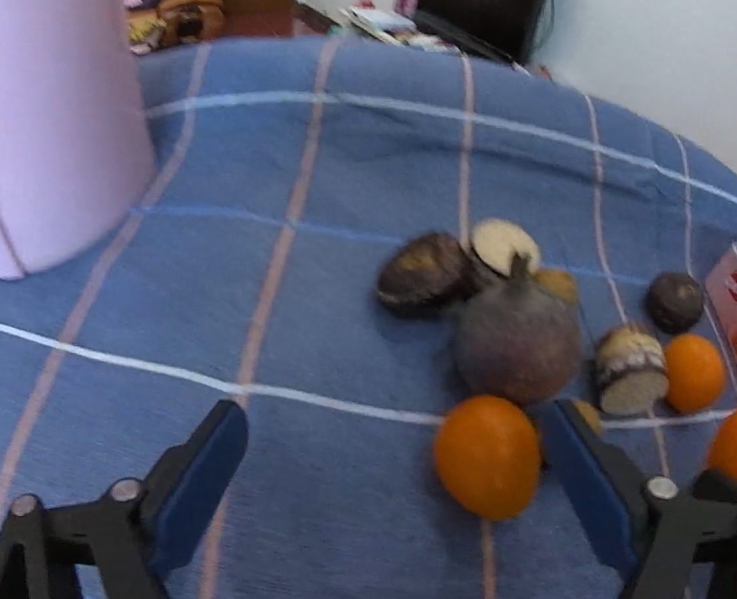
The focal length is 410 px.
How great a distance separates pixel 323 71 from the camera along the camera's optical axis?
0.716 ft

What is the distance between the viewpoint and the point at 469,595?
10.1 centimetres

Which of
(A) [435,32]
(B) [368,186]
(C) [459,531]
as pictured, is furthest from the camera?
(A) [435,32]

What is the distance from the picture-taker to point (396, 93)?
21.8 centimetres

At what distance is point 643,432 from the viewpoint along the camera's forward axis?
144mm

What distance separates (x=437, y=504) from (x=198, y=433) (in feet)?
0.265

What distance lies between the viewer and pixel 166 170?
0.715 feet

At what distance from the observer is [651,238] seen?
0.726 feet

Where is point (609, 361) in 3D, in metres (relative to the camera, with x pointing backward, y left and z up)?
(-0.145, -0.099, -0.026)

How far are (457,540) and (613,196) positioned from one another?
0.222 metres

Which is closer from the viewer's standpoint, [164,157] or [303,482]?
[303,482]

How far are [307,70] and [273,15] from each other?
3964 mm

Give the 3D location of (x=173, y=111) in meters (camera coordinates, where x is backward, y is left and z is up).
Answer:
(-0.229, 0.132, 0.124)

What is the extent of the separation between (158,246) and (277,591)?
15.7 centimetres

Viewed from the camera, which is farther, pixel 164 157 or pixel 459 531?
pixel 164 157

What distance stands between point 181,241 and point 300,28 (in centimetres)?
358.9

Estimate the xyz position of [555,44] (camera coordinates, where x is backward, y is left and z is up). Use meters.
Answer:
(-1.178, -0.682, 0.955)

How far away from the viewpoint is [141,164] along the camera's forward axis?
205mm

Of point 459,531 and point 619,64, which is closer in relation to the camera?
point 459,531

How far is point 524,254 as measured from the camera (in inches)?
5.08

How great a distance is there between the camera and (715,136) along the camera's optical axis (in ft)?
2.546

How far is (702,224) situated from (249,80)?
0.336 metres

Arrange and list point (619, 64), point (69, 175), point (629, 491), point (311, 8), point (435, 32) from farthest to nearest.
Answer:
1. point (311, 8)
2. point (435, 32)
3. point (619, 64)
4. point (69, 175)
5. point (629, 491)
